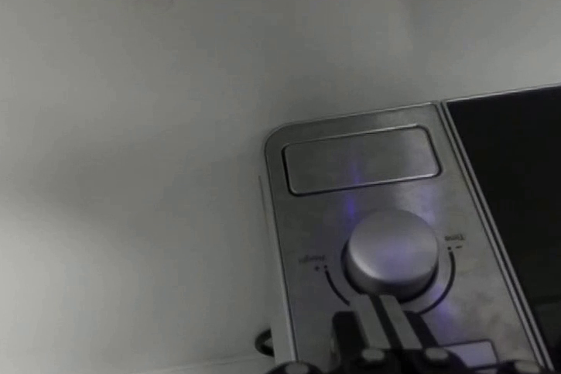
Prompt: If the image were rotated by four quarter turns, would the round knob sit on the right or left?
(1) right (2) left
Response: (1) right

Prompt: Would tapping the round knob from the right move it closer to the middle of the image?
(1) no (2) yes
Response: (2) yes

